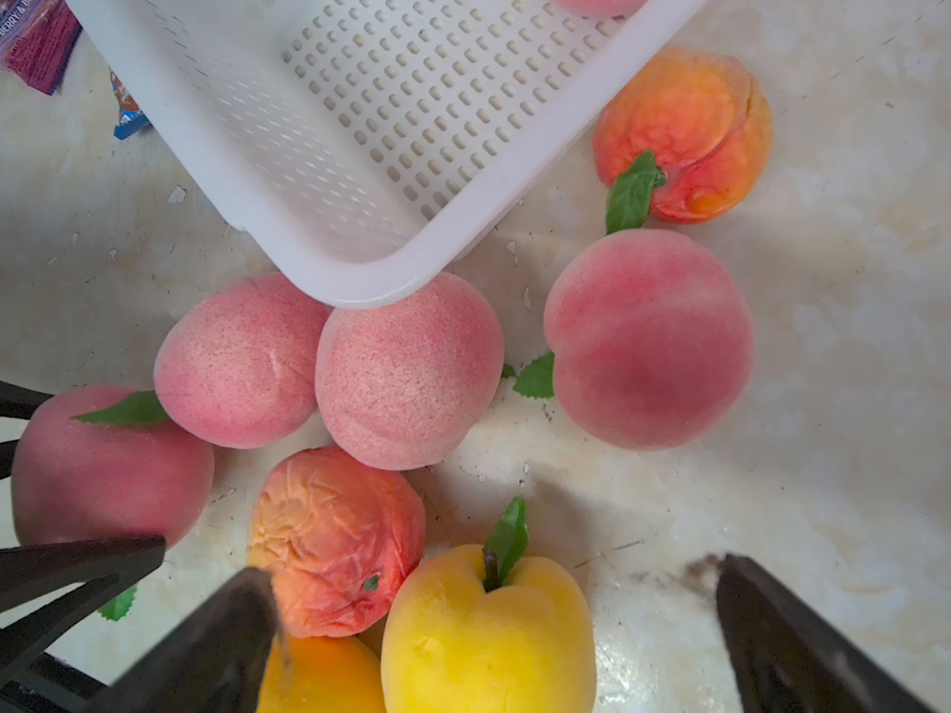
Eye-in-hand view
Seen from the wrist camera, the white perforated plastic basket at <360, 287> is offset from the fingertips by four centimetres left.
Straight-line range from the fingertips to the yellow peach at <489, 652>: eight centimetres.
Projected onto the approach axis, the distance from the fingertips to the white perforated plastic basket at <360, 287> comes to eight centimetres.
